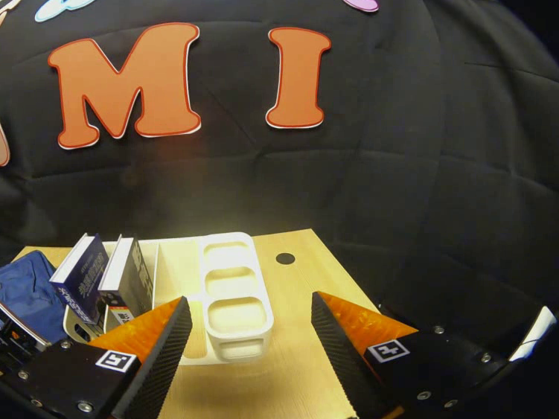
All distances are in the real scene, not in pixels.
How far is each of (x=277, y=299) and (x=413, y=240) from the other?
53.7 centimetres

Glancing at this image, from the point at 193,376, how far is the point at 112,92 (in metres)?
0.665

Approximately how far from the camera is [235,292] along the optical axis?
0.366 metres

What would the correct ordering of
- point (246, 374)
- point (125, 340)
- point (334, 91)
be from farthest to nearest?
point (334, 91) → point (246, 374) → point (125, 340)

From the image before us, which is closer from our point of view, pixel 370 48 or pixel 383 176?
pixel 370 48

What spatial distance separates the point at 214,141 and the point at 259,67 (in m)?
0.228

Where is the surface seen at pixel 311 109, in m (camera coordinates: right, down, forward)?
(0.090, -0.286, 0.559)

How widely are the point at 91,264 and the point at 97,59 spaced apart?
46.7cm

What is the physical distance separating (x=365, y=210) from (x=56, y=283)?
892mm

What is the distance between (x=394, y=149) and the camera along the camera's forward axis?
2.257ft

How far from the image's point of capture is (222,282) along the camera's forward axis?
386mm

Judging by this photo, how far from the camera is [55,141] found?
34.7 cm

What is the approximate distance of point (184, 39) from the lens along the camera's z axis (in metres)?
0.349

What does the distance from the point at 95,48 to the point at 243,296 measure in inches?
24.82

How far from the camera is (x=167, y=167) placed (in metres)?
0.512

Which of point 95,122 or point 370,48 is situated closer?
point 95,122

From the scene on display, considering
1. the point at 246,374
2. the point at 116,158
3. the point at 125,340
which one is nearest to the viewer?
the point at 125,340

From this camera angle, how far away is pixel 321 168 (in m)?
0.679

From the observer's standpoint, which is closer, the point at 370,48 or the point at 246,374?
the point at 246,374

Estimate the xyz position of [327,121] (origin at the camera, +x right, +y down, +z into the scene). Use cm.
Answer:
(13.6, -26.3, 59.9)

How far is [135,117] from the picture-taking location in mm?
409

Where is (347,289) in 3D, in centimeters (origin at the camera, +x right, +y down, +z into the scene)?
(18.4, 23.5, 57.5)

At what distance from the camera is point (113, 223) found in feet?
1.786
